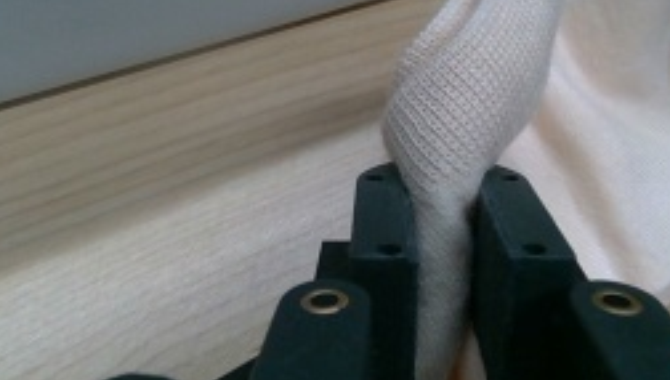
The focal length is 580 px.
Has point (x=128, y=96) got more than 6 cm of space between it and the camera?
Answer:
yes
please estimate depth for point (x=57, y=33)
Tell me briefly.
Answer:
It's about 13.7 cm away.
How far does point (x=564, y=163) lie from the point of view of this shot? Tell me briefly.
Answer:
Its depth is about 13.4 cm.
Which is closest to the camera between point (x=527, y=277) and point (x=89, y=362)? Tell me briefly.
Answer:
Point (x=527, y=277) is in front.
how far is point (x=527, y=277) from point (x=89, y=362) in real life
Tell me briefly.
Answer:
Around 9.1 cm.
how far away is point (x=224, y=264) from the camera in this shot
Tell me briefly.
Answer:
Around 13.5 cm.
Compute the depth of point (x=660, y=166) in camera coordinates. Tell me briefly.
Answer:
Approximately 14.1 cm.
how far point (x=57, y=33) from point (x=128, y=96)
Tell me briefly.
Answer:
I'd say 2.5 cm.
